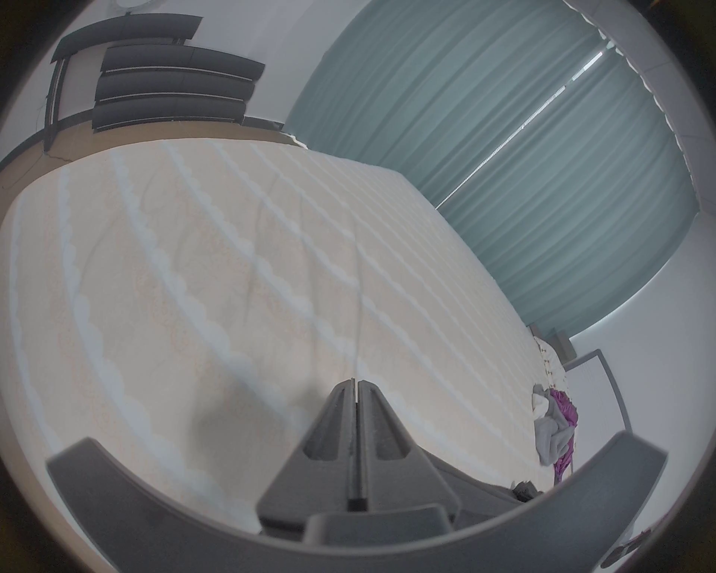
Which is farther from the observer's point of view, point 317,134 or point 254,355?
point 317,134

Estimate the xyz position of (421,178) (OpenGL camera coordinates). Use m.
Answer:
(0.471, 0.792, -1.270)

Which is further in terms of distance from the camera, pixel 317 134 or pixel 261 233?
pixel 317 134

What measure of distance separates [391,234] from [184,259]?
365 mm

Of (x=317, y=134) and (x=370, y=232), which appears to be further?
(x=317, y=134)

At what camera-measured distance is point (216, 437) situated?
0.083m

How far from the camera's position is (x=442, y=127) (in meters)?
1.049

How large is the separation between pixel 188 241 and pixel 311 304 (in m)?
0.133

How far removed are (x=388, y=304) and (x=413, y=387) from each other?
0.367 ft

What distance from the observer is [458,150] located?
1071 mm

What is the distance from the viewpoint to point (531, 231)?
1038mm

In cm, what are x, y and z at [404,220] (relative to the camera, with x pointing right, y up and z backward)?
(13.2, 19.0, -52.9)

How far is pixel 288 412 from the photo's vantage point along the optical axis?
0.120m

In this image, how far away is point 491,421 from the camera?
26.4 centimetres

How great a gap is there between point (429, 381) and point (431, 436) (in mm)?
68

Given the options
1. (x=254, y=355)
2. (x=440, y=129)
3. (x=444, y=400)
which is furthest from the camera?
(x=440, y=129)

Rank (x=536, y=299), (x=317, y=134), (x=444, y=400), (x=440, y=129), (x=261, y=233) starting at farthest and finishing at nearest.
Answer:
(x=317, y=134) → (x=536, y=299) → (x=440, y=129) → (x=444, y=400) → (x=261, y=233)

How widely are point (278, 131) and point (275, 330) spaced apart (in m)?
2.354

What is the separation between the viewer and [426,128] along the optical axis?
1.106 m

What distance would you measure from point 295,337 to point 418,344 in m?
0.169

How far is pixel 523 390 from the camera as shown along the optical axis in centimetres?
45.1

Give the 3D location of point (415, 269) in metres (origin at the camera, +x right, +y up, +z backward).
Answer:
(0.116, 0.035, -0.378)

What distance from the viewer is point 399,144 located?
1.244 m
